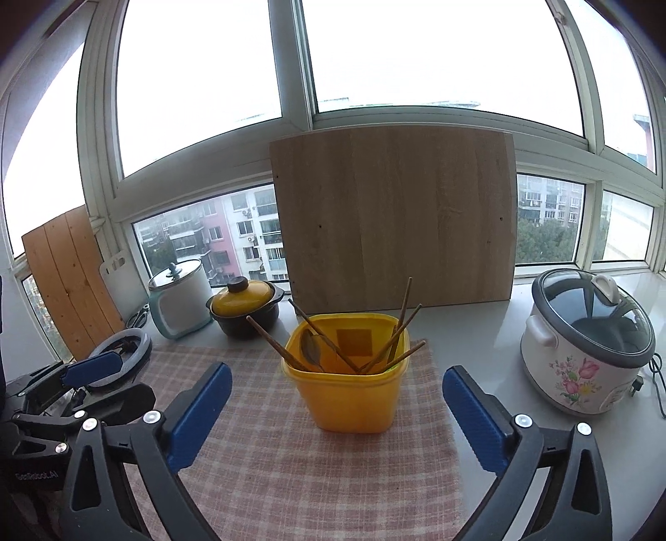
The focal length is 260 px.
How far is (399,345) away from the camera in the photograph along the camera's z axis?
0.298 metres

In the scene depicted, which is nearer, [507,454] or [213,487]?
[507,454]

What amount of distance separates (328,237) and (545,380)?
1.635 ft

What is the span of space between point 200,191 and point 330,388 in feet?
1.945

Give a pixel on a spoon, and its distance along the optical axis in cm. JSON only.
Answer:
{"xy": [310, 346], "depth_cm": 34.9}

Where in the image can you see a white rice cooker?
[583, 346]

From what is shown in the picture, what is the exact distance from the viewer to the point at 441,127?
1.391ft

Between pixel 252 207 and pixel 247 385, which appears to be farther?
pixel 252 207

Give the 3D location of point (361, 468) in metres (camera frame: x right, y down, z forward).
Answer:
(0.034, 0.235, 0.275)

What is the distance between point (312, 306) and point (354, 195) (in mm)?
275

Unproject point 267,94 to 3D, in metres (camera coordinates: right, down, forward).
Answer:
(-0.162, -0.470, 0.470)

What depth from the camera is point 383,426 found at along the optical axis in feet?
1.018

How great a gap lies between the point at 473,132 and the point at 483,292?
378mm

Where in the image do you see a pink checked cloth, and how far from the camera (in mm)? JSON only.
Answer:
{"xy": [291, 458], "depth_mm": 297}

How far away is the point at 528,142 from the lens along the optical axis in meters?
0.414

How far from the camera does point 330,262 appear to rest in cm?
56.6

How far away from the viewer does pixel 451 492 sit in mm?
215

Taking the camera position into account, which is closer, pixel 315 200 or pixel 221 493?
pixel 221 493

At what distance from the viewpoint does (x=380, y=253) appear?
0.546m

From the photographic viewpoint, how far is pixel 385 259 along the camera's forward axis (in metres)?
0.549

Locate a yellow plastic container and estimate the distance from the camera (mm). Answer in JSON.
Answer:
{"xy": [354, 400], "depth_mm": 268}
